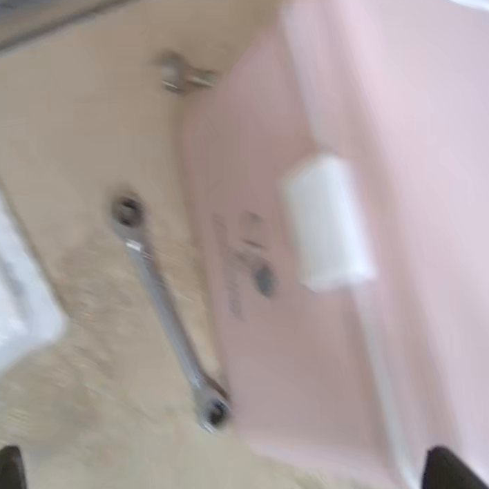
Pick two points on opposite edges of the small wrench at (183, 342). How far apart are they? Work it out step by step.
True size ≈ 14.0 cm
Edge pixels: (119, 196), (220, 427)
Size in the image = √((220 − 119)² + (427 − 196)²) = 252 px
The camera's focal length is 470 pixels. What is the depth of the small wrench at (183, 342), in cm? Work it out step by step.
Distance = focal length × true size / size in the image = 470 × 14.0 / 252 = 26.1 cm
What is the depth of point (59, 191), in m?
0.260
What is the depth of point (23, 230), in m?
0.244
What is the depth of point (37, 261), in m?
0.244
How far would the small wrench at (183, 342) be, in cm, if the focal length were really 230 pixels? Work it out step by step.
Distance = focal length × true size / size in the image = 230 × 14.0 / 252 = 12.8 cm
